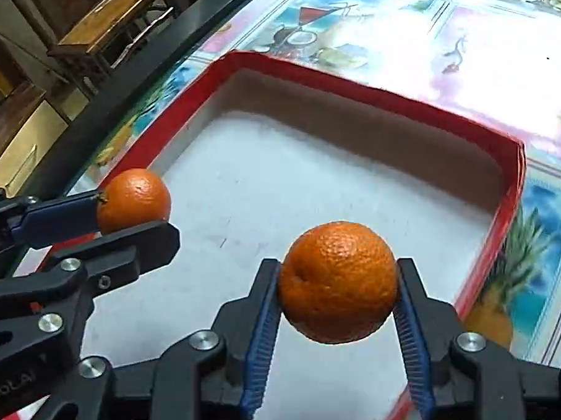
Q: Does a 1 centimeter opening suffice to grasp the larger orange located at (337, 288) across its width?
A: no
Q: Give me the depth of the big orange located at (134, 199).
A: 13.4 centimeters
